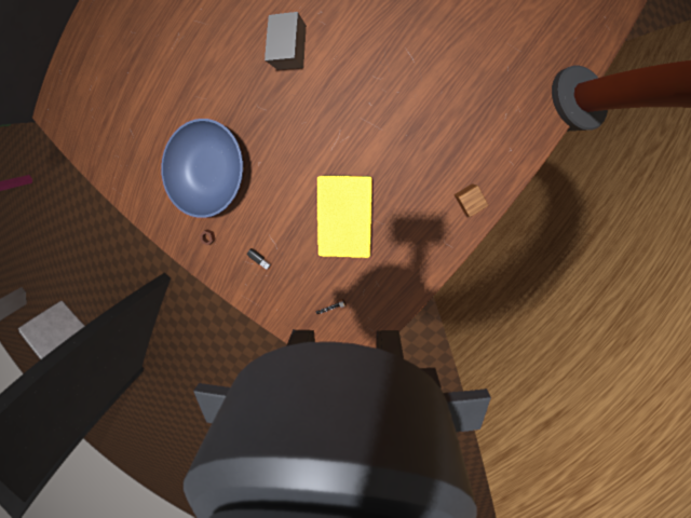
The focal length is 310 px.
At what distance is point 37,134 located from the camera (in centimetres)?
124.4

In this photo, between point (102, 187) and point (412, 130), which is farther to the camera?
point (102, 187)

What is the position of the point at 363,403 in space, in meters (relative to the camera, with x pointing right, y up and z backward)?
(0.004, -0.031, -0.061)

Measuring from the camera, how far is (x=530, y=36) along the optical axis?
10.78 inches

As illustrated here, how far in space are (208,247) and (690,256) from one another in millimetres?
817

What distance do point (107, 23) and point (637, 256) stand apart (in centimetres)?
110.3

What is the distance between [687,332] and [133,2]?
3.422 feet

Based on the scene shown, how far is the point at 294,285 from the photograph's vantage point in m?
0.42

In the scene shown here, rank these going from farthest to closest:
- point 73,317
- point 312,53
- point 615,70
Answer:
point 73,317 → point 615,70 → point 312,53

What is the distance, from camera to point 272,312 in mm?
443

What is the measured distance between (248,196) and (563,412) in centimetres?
63.1

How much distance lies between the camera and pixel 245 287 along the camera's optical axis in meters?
0.43

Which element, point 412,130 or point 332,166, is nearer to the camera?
point 412,130

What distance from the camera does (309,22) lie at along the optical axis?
306 mm

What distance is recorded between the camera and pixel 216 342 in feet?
4.98

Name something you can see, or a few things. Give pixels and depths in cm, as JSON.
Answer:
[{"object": "nut", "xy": [204, 236], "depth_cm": 41.3}, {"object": "bolt", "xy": [340, 303], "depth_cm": 41.3}, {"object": "block", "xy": [471, 200], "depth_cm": 33.2}, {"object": "plug", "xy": [258, 258], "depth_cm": 40.5}, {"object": "sponge", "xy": [344, 216], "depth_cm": 36.0}, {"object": "bowl", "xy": [202, 167], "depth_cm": 37.9}]

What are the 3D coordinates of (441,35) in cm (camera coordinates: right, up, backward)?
(11.4, 27.5, -29.4)

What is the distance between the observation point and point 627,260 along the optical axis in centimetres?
44.5
